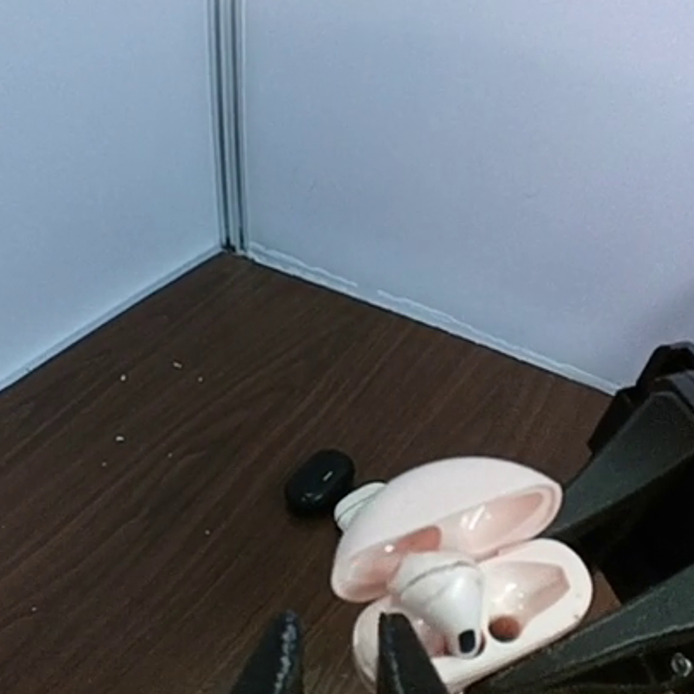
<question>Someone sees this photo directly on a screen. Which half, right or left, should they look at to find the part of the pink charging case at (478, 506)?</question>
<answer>right</answer>
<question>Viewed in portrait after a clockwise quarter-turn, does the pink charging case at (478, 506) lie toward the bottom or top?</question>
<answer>bottom</answer>
